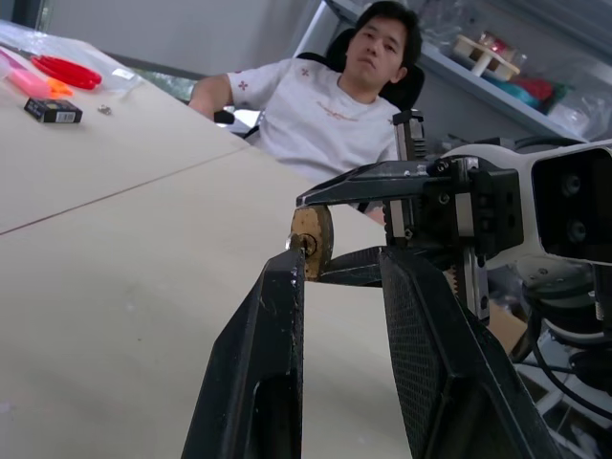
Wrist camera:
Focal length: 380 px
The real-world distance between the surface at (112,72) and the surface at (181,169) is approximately 11.5 in.
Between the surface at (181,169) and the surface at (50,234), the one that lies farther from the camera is the surface at (181,169).
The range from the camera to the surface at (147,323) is 9.3 in.
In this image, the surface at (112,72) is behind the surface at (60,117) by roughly 8.3 in.
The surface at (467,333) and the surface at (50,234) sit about 11.0 in from each other.
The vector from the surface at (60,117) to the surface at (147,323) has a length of 11.2 in.
